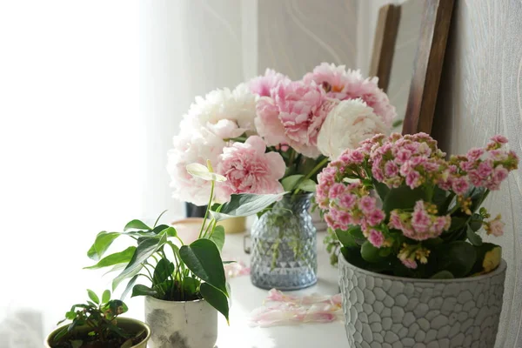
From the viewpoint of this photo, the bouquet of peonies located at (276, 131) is 4.2 ft away.
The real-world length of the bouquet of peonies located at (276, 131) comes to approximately 1.1 ft.
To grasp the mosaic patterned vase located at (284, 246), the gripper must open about 0.3 ft.
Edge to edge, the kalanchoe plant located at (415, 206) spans 0.7 ft.
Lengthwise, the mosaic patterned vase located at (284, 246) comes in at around 0.5 ft.
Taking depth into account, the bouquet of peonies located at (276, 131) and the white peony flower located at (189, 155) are 0.4 ft apart.
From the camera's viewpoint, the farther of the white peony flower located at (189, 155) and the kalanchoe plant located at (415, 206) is the white peony flower.
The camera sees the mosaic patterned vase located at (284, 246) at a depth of 4.5 ft.
